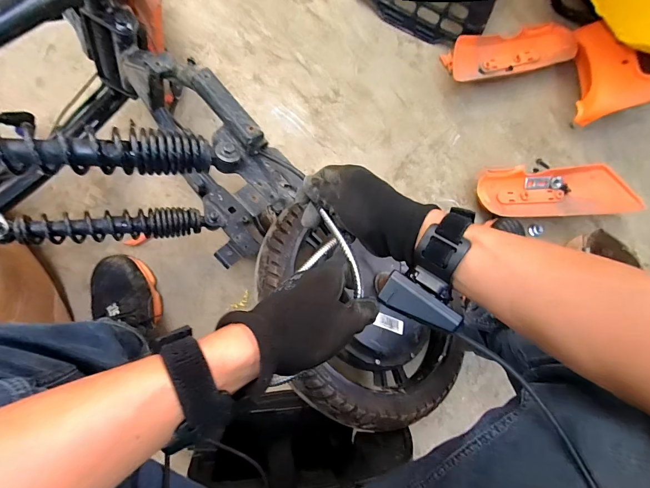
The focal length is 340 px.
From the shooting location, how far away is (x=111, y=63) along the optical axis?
50.2 centimetres

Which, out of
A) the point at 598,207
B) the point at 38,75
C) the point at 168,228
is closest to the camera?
the point at 168,228

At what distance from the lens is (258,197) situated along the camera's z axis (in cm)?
38.4

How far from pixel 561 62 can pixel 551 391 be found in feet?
2.66

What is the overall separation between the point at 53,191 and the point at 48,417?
61.3cm

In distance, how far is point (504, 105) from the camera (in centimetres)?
76.3

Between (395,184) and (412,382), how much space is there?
389 millimetres

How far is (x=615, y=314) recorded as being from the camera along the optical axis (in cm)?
19.9

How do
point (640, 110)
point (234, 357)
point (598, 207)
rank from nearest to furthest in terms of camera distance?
1. point (234, 357)
2. point (598, 207)
3. point (640, 110)

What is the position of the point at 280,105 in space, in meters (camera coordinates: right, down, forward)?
(-0.091, -0.285, 0.697)

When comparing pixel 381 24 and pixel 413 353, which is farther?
pixel 381 24

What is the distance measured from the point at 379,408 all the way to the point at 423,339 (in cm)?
13.9

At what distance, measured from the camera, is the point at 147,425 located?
18.1 centimetres

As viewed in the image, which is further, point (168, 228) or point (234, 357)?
point (168, 228)

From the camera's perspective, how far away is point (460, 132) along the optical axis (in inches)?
29.41

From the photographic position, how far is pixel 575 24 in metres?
0.77

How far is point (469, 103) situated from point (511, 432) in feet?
2.27

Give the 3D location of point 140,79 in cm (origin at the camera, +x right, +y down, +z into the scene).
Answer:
(-26.2, -23.3, 48.0)

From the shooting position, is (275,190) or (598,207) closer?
(275,190)

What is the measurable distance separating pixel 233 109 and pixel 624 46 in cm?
81.6

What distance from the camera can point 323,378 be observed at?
43.5 cm

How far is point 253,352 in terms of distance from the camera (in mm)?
216

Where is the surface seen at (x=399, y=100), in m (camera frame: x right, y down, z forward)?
(0.163, -0.313, 0.738)
